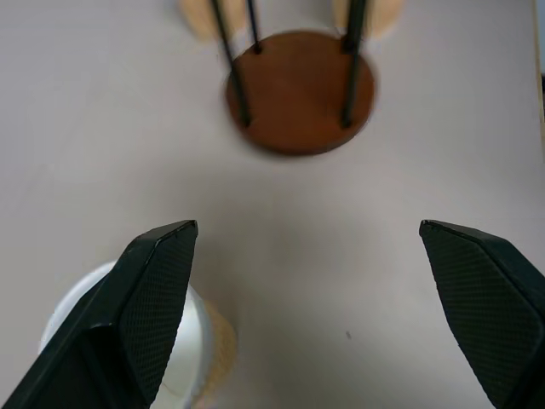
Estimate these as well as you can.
Tell me how far into the scene the surface at x=318, y=158 sits, measured from the camera. Report lengths in inches. -> It's roughly 10.1 inches from the lens.
Does the surface at x=146, y=383 lie farther from the camera than the surface at x=303, y=169? -> No
Out of the surface at x=110, y=391 and the surface at x=238, y=119, which one is the farther away? -> The more distant is the surface at x=238, y=119.
How far would I have to move to get from the surface at x=110, y=391 to the surface at x=525, y=286 in a straight line, in inches? -> About 3.1 inches, straight-line.
Depth of the surface at x=525, y=286 from the viewer, in inches? -> Maybe 2.4 inches.
How much distance separates the camera from the surface at x=134, y=373, in inches? -> Approximately 2.5 inches.
